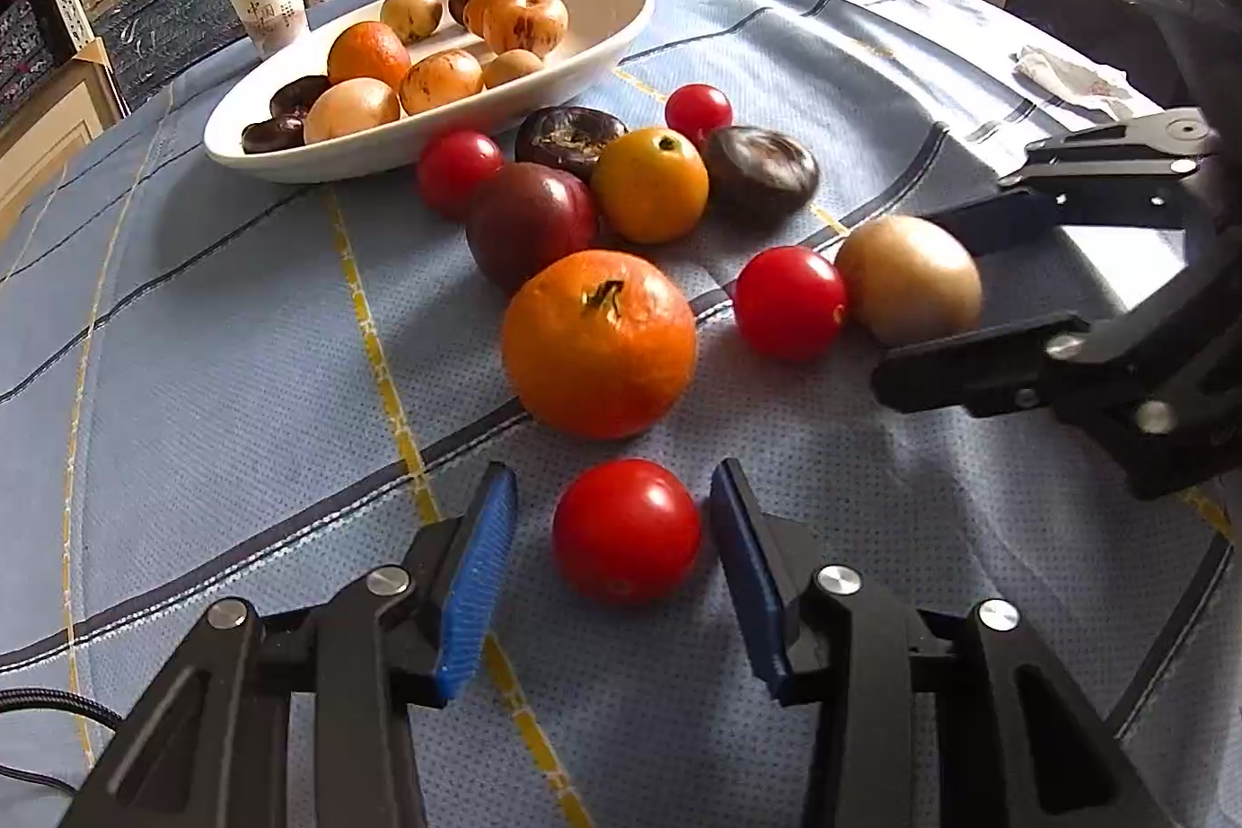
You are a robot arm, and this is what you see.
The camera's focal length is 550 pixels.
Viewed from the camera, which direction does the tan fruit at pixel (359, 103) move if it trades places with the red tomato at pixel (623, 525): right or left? right
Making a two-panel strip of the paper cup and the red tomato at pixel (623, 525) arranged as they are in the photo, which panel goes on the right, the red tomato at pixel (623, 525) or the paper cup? the red tomato
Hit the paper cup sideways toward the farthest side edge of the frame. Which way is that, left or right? right
